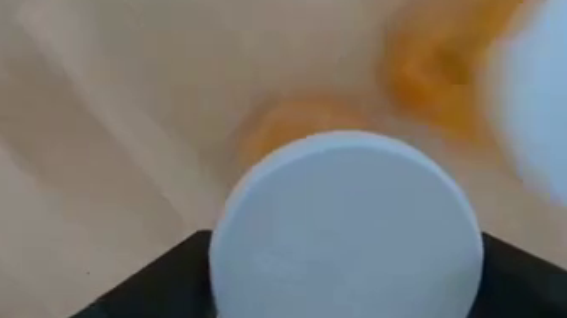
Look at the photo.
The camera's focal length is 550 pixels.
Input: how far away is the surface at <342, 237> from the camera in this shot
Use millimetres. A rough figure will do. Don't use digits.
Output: eighty-six millimetres
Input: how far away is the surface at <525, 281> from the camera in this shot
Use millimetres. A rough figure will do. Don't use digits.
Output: eighty-three millimetres
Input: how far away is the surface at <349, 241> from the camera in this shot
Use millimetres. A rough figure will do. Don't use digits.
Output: eighty-six millimetres
